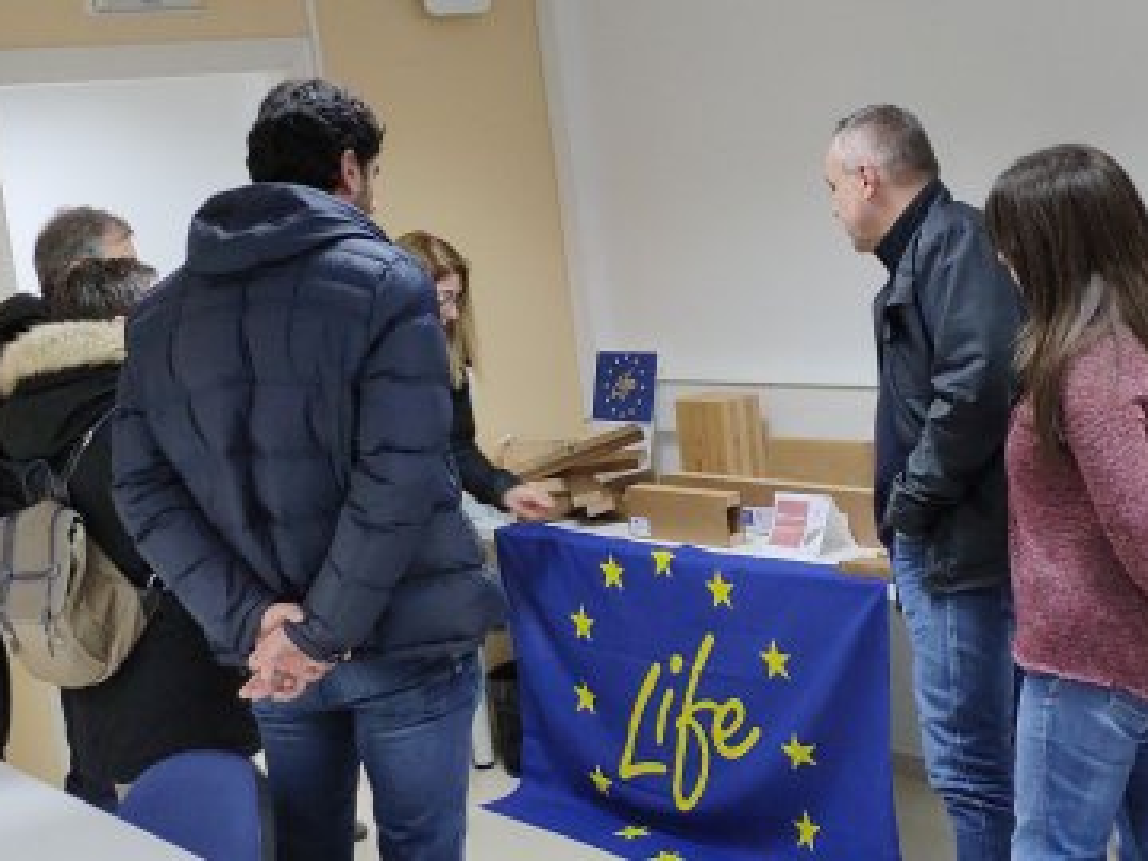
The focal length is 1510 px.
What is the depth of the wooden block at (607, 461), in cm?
368.3
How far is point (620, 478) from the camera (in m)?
3.684
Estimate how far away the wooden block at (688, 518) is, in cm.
329.7
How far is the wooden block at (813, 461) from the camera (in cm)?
359.8
